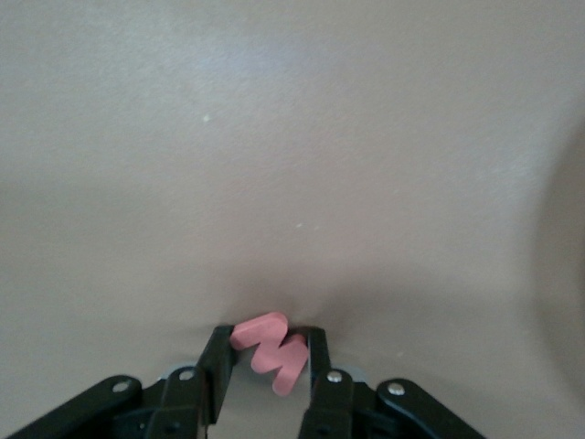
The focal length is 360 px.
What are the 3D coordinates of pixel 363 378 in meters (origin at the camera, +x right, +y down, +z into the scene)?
(0.030, 0.070, 0.157)

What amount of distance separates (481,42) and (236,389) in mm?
184

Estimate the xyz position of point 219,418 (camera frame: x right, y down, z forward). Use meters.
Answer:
(-0.034, 0.089, 0.159)

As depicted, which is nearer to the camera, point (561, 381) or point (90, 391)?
point (90, 391)

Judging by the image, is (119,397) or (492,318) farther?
(492,318)

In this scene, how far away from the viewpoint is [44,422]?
0.097 m

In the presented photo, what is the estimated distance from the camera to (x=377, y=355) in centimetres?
15.7

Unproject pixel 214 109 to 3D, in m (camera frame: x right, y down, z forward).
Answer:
(-0.034, -0.047, 0.149)

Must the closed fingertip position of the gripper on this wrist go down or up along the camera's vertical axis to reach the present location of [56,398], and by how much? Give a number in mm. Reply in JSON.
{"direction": "down", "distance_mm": 20}

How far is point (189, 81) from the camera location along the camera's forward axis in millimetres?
148

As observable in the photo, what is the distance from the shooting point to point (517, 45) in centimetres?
14.8

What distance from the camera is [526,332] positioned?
0.156m

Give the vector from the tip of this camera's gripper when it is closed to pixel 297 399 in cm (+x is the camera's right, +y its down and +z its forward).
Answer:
(1.2, 2.0, -0.6)

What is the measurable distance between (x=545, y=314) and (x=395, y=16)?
0.145 m

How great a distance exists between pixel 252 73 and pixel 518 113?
0.114 m

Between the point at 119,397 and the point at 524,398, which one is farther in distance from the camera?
the point at 524,398

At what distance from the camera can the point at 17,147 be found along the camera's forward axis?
15.0 cm

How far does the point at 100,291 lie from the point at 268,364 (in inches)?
3.16

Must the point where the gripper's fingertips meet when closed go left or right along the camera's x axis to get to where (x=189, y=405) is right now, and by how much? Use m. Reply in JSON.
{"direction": "left", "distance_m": 0.019}

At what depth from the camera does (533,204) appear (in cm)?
15.2

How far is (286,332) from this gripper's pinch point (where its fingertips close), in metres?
0.015

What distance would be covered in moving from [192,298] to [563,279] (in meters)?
0.163

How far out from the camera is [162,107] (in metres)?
0.149

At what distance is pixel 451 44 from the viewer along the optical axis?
0.147m
